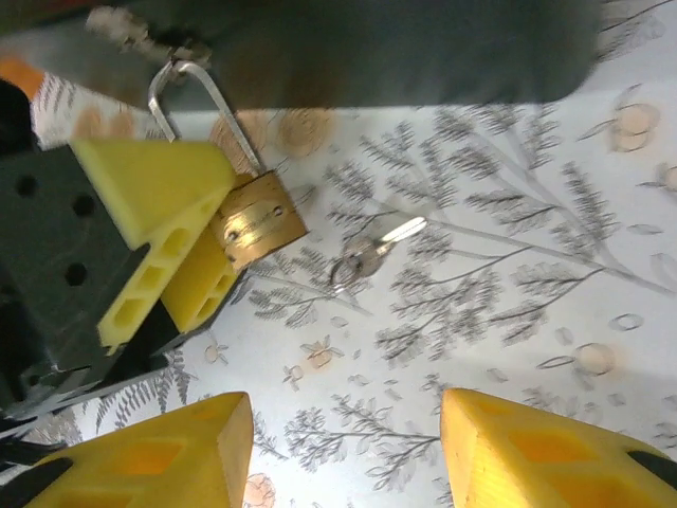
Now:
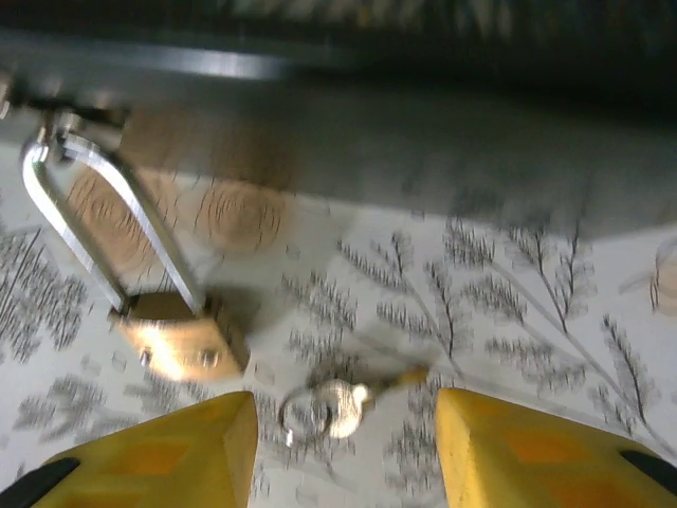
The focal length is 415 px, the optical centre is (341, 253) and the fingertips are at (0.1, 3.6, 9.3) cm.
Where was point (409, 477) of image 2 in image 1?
[407, 303]
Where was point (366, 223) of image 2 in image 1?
[381, 120]
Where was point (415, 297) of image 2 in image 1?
[414, 168]
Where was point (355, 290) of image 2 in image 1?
[373, 168]
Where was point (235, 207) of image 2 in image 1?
[298, 125]
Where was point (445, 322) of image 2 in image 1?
[437, 184]
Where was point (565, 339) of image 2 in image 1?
[533, 186]
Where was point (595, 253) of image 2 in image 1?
[558, 110]
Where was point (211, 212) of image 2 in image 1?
[284, 131]
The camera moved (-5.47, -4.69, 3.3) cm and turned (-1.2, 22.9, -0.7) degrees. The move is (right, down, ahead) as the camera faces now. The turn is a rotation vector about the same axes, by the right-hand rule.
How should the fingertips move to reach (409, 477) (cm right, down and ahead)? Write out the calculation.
Match in image 1: (407, 303)
Lens distortion: small
With the camera's turn undone = (407, 303) rotated by (1.2, -22.9, 0.7) degrees = (238, 295)
Disparity in y = 295 - 477 = -182 px
Pixels from centre = 295 - 253 = 42 px
Depth = (focal length * move down - pixels from centre * move ahead) / disparity = (415 * (-4.69) - 42 * 3.3) / (-182) = (-1946.35 - 138.6) / (-182) = -2084.95 / (-182) = 11.5 cm
Right of the camera = (x - centre x) * depth / focal length = (409 - 341) * 11.5 / 415 = 1.9 cm
Down from the camera = (y - centre y) * depth / focal length = (477 - 253) * 11.5 / 415 = 6.2 cm
From the fingertips = (right, down, depth) - fingertips = (1.9, 6.2, 11.5) - (0.1, 3.6, 9.3) = (1.8, 2.6, 2.2) cm
Between the fingers? no
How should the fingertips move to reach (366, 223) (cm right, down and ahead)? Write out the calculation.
Match in image 1: (381, 120)
Lens distortion: small
With the camera's turn undone = (381, 120) rotated by (1.2, -22.9, 0.7) degrees = (212, 104)
Disparity in x = 212 - 366 = -154 px
Pixels from centre = 212 - 341 = -129 px
Depth = (focal length * move right - pixels from centre * move ahead) / disparity = (415 * (-5.47) - (-129) * 3.3) / (-154) = (-2270.05 - (-425.7)) / (-154) = -1844.35 / (-154) = 12.0 cm
Right of the camera = (x - centre x) * depth / focal length = (366 - 341) * 12.0 / 415 = 0.7 cm
Down from the camera = (y - centre y) * depth / focal length = (223 - 253) * 12.0 / 415 = -0.9 cm
From the fingertips = (right, down, depth) - fingertips = (0.7, -0.9, 12.0) - (0.1, 3.6, 9.3) = (0.6, -4.5, 2.7) cm
Between the fingers? no
